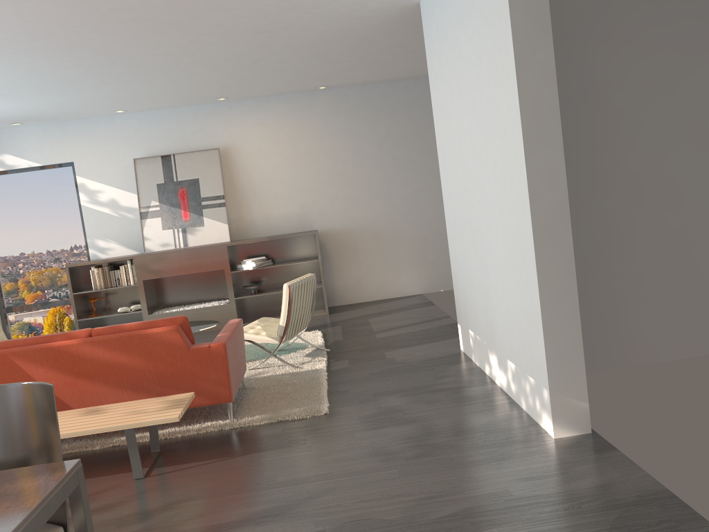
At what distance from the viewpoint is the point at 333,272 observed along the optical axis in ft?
29.8

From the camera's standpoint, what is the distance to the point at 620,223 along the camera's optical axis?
14.7 ft

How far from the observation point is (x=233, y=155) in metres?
8.85

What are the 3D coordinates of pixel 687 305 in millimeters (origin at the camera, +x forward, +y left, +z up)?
(4558, -2470, -330)

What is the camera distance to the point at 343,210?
902 centimetres

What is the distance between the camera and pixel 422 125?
8.99 meters

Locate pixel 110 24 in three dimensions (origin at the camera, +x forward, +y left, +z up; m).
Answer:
(4.95, 1.97, 1.90)

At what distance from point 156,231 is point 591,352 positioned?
20.1ft

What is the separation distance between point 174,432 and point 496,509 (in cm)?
249

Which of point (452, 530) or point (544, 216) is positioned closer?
point (452, 530)

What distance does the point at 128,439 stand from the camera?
11.9 ft

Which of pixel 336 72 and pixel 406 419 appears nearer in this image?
pixel 406 419

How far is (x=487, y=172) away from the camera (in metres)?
4.09

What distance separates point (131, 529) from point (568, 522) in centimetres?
209

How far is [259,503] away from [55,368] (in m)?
1.90

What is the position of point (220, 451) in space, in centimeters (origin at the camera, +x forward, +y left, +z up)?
(395, 86, -123)

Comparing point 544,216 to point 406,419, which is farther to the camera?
point 406,419

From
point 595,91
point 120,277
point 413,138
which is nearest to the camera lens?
point 595,91

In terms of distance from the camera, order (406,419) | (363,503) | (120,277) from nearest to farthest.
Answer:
1. (363,503)
2. (406,419)
3. (120,277)

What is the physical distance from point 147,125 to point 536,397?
277 inches

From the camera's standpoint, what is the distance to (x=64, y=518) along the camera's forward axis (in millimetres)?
2183

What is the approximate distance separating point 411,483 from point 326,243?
6076 mm

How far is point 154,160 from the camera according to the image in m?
8.65
